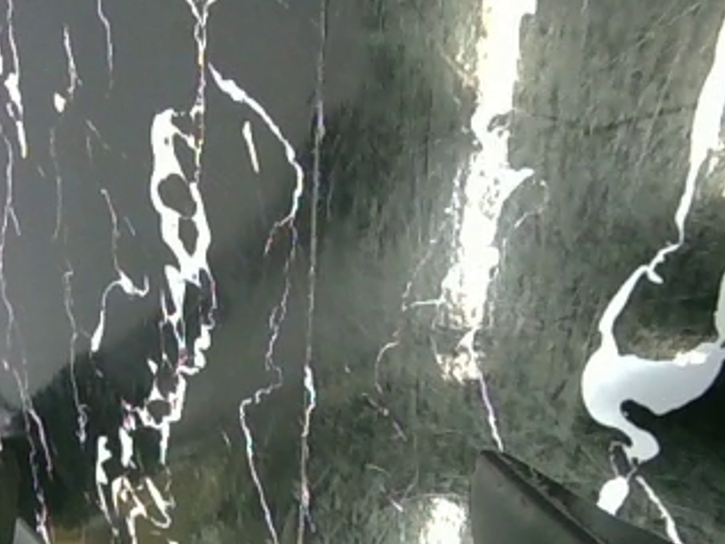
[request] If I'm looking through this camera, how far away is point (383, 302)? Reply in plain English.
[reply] In this image, the depth of point (383, 302) is roughly 7.3 in.
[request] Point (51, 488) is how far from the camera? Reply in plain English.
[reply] From the lens, point (51, 488) is about 13.5 in away.
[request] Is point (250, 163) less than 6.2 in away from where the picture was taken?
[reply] no
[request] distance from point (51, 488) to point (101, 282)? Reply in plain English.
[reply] A straight line from point (51, 488) to point (101, 282) would be 4.7 in long.
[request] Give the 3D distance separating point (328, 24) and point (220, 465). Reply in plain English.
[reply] The segment joining point (328, 24) and point (220, 465) has a length of 4.9 in.
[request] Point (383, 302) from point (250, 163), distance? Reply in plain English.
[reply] A string stretched from point (383, 302) to point (250, 163) would measure 1.9 in.
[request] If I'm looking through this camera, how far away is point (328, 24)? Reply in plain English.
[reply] The z-distance from the camera to point (328, 24) is 7.0 in.
